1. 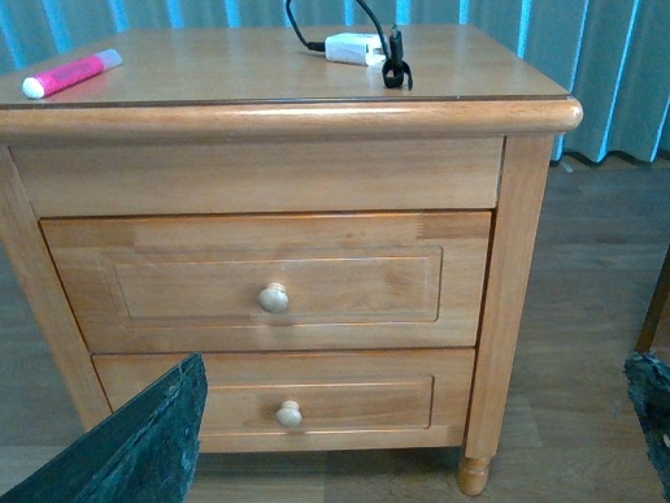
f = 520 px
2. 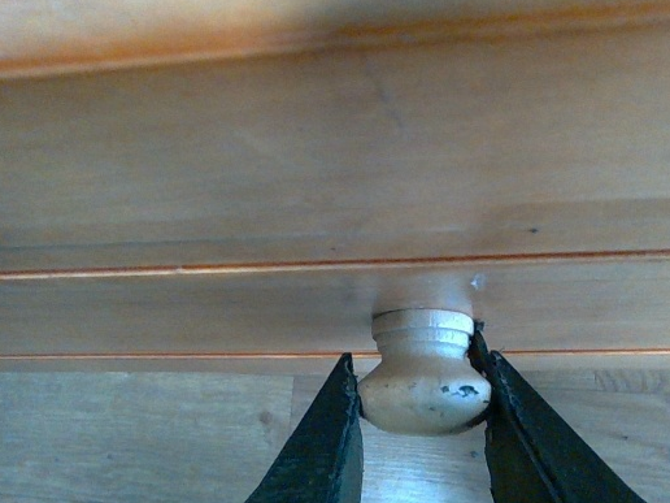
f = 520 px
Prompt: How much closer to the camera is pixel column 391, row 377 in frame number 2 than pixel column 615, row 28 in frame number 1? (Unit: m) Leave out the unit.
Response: 1.121

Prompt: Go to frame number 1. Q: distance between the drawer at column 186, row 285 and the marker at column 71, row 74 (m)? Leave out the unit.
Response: 0.197

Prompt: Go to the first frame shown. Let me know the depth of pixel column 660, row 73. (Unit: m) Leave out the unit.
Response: 1.262

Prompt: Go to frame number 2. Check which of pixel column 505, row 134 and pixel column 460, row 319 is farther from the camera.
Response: pixel column 460, row 319

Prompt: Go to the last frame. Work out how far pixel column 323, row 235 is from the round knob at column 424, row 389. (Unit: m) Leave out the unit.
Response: 0.036

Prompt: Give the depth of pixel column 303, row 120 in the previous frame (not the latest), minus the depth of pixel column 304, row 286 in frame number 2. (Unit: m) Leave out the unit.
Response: 0.292

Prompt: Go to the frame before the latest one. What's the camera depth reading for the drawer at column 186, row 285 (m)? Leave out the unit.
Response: 0.459

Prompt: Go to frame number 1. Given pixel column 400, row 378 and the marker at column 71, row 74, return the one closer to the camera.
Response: marker at column 71, row 74

